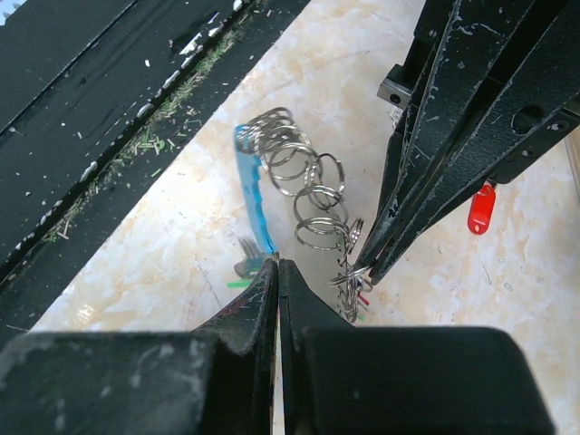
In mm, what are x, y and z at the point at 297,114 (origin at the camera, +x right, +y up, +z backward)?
(7, 92, -309)

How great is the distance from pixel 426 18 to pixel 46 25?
0.920 feet

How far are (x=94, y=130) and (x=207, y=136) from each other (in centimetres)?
8.4

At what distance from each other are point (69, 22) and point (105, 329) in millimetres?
235

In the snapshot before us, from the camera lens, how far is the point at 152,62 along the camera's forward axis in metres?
0.285

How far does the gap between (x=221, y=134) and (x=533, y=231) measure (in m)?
0.313

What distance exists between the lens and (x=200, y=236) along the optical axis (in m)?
0.279

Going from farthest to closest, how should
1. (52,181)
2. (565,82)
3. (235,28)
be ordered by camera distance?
(235,28)
(52,181)
(565,82)

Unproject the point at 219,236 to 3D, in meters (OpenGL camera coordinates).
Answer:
(-0.056, -0.013, -0.282)

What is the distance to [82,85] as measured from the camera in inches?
10.65

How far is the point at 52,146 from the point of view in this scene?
0.855 ft

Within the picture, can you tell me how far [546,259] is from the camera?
34.7cm

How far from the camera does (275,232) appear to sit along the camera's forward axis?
29.2 cm

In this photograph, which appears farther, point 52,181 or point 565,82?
point 52,181

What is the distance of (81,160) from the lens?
26.4cm

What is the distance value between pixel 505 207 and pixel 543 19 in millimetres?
281

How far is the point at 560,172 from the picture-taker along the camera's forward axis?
1.190 feet

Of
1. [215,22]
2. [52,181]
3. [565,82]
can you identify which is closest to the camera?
[565,82]

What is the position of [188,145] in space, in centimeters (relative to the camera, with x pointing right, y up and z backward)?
(-8.2, 6.0, -28.5)

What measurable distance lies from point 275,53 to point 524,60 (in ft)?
0.796

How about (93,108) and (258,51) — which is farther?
(258,51)

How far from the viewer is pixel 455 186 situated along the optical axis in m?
0.125

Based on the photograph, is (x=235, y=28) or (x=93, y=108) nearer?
(x=93, y=108)
